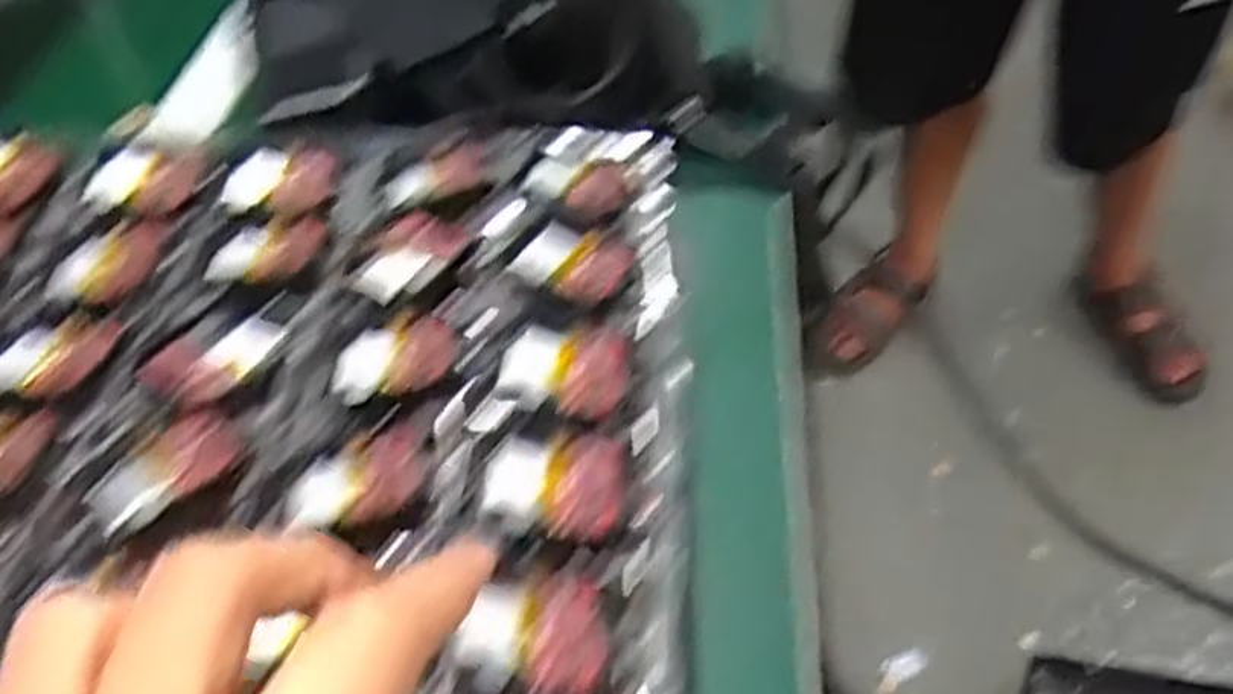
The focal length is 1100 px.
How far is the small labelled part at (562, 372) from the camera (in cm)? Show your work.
Endpoints: (497, 371), (629, 371)
Physical size ~ 4.1 cm
Size in pixels = 629 - 497 = 132 px
Depth = focal length * physical size / size in pixels = 1100 * 4.1 / 132 = 34.2 cm
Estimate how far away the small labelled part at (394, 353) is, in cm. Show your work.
Endpoints: (331, 391), (453, 331)
Physical size ~ 4.2 cm
Size in pixels = sqrt((453 - 331)**2 + (391 - 331)**2) = 136 px
Depth = focal length * physical size / size in pixels = 1100 * 4.2 / 136 = 34.0 cm
